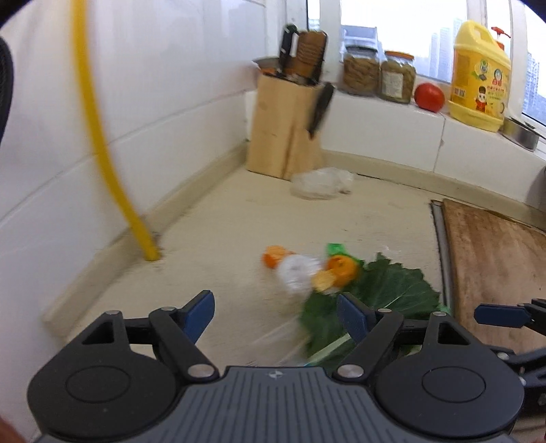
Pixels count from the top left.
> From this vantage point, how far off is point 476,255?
Approximately 300mm
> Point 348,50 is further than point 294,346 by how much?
Approximately 183mm
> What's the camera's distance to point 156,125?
Approximately 346mm
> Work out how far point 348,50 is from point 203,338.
Approximately 593mm
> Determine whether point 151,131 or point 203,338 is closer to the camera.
Point 203,338
